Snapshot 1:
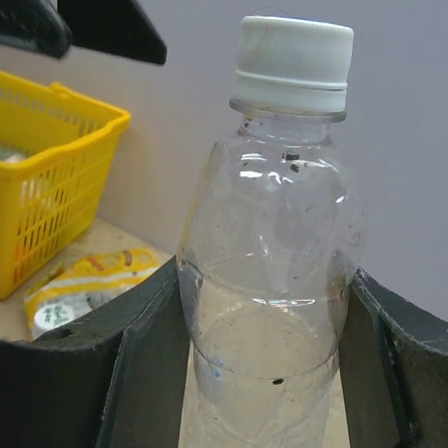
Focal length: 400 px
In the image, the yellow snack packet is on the left.
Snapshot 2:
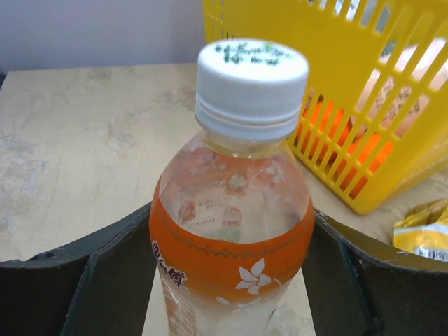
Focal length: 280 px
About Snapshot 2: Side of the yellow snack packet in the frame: right.
